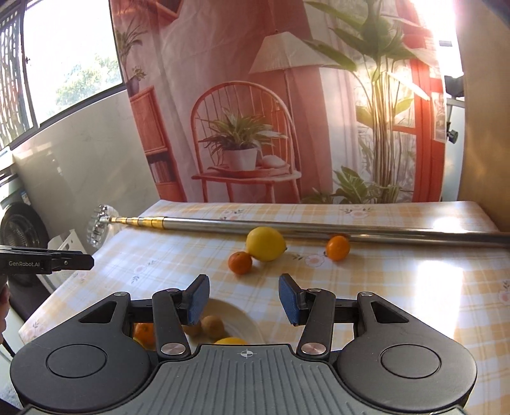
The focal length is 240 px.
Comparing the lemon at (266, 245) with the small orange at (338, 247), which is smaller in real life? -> the small orange
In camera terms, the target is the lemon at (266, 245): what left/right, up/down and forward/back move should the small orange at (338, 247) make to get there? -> left by 10.8 centimeters; up by 0.2 centimeters; forward by 2.5 centimeters
